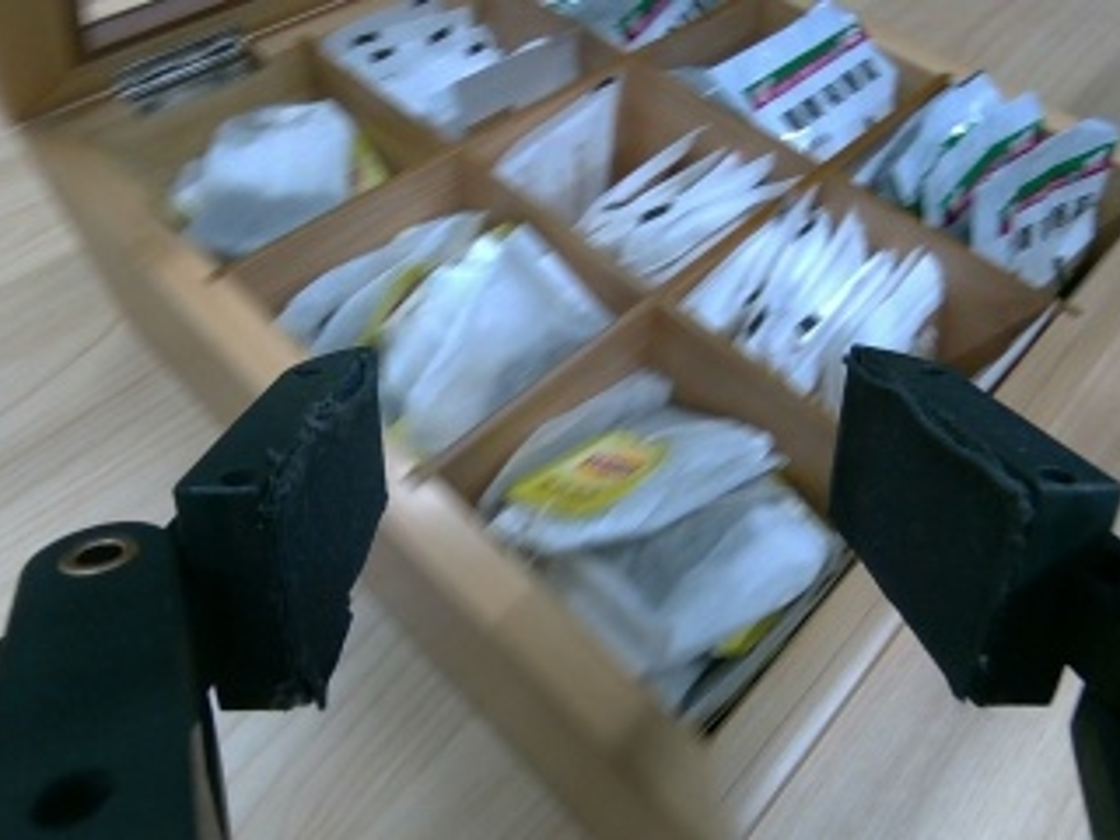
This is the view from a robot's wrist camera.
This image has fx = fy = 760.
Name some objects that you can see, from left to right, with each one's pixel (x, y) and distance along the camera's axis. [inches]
white tea bag packet: [267, 173], 8.1 in
white tea bag packet: [432, 243], 7.2 in
white tea bag packet: [526, 313], 6.8 in
white tea bag packet: [561, 166], 8.7 in
white tea bag packet: [593, 477], 6.1 in
white tea bag packet: [663, 600], 5.7 in
white tea bag packet: [824, 82], 9.1 in
white tea bag packet: [911, 152], 8.1 in
white tea bag packet: [1009, 127], 8.6 in
white tea bag packet: [1037, 215], 8.0 in

